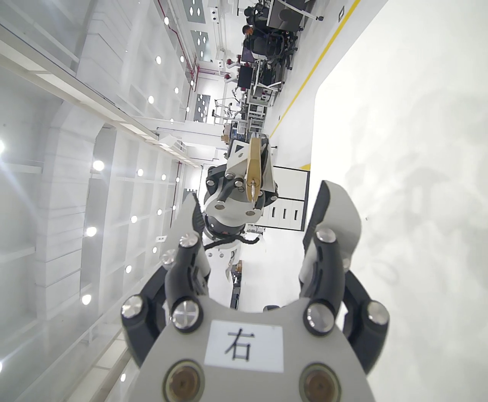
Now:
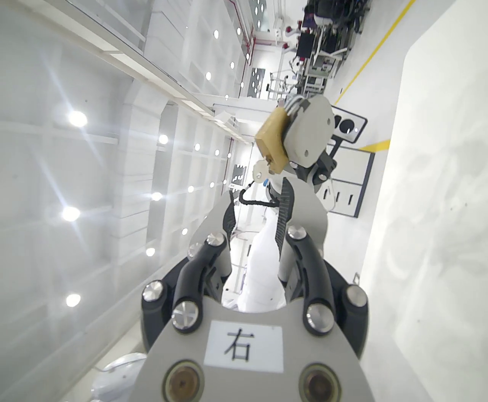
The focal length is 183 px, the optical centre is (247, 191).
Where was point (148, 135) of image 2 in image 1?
[80, 161]
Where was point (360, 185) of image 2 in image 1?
[302, 201]
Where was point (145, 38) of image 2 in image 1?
[78, 59]
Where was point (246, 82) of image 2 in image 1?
[192, 107]
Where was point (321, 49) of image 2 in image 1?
[259, 81]
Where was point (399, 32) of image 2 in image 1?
[319, 70]
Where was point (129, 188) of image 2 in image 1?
[56, 224]
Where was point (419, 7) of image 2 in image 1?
[335, 48]
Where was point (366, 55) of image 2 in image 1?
[295, 88]
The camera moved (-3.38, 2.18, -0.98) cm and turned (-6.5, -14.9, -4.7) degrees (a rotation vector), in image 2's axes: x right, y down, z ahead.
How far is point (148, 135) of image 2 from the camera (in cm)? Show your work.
Same point in image 1: (80, 161)
Lens distortion: too large to triangulate
Depth by eye ~ 423.6 cm
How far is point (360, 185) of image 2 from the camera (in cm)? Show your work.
Same point in image 1: (302, 201)
Lens distortion: small
With the camera's turn undone = (302, 201) rotated by (6.5, 14.9, 4.7) degrees = (359, 187)
Parallax in y = 187 - 185 = 2 px, too small to triangulate
Depth by eye ~ 189.1 cm
